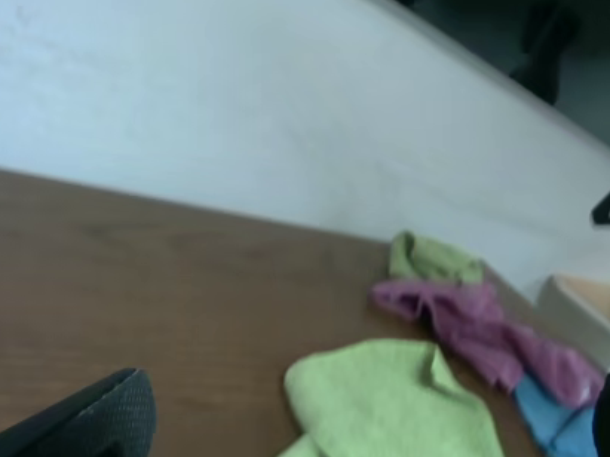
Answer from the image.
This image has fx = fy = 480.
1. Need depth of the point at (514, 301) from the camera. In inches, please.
Roughly 38.7 in
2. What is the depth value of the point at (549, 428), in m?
Roughly 0.592 m
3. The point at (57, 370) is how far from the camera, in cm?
Roughly 38.3 cm
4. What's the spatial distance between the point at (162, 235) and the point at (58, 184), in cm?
Roughly 13.1 cm
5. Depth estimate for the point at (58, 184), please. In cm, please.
Roughly 60.6 cm
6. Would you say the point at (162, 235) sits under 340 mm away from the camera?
No
